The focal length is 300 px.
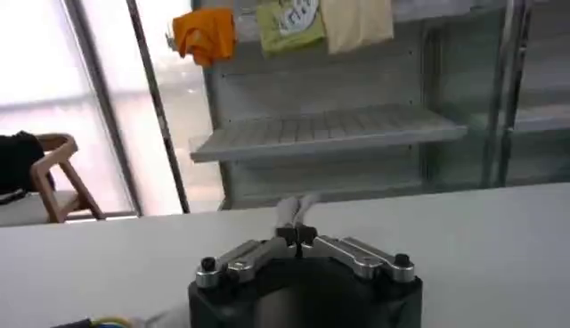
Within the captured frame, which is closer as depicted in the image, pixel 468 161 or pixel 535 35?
pixel 468 161

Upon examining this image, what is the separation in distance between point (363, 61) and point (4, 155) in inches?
69.73

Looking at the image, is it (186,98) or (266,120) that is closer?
(266,120)

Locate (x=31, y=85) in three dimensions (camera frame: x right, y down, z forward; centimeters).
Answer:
(-144.2, -47.3, 163.8)

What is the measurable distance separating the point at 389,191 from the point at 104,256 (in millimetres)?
1183

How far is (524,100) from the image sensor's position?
1135 millimetres

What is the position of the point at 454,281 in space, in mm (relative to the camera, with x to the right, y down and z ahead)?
(157, 105, 277)

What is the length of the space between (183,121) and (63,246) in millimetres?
1248

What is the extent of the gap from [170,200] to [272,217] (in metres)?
1.543

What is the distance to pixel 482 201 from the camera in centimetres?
39.8

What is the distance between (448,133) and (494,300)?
0.775m

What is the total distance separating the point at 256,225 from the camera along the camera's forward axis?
411 millimetres

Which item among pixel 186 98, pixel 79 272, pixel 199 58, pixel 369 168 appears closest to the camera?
pixel 79 272

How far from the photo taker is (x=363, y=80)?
123.3 centimetres

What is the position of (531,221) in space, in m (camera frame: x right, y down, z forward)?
(0.288, 0.061, 0.346)

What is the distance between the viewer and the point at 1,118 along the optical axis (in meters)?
1.731

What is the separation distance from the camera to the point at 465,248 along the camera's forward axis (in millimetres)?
317

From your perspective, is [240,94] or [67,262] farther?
[240,94]

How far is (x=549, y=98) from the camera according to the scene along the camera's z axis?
1112 millimetres

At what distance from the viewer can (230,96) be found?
51.10 inches

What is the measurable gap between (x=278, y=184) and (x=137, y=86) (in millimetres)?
923

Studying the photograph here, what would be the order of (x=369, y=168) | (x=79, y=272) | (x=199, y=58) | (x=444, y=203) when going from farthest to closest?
1. (x=369, y=168)
2. (x=199, y=58)
3. (x=444, y=203)
4. (x=79, y=272)

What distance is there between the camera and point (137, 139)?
1.669 m
